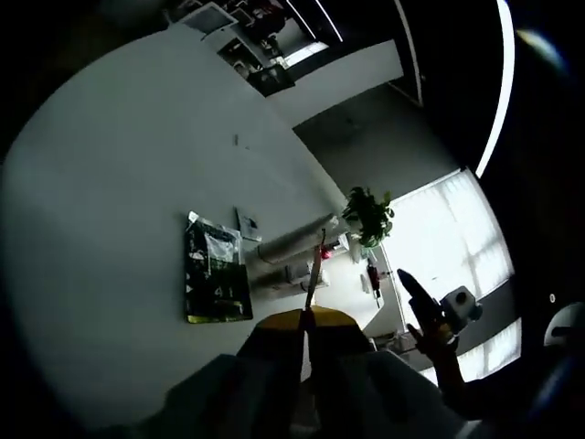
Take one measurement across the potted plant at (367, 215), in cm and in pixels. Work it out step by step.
Actual size ~ 31.2 cm
Edge pixels: (362, 245), (371, 194)
Size in pixels = sqrt((371 - 362)**2 + (245 - 194)**2) = 52 px
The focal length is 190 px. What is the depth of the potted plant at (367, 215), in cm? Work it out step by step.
Distance from the camera = focal length * actual size / size in pixels = 190 * 31.2 / 52 = 114.0 cm
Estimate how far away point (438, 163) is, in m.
2.203
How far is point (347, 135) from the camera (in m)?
3.080
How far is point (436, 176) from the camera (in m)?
2.188
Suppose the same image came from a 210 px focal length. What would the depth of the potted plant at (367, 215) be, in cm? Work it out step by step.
Distance from the camera = focal length * actual size / size in pixels = 210 * 31.2 / 52 = 126.0 cm
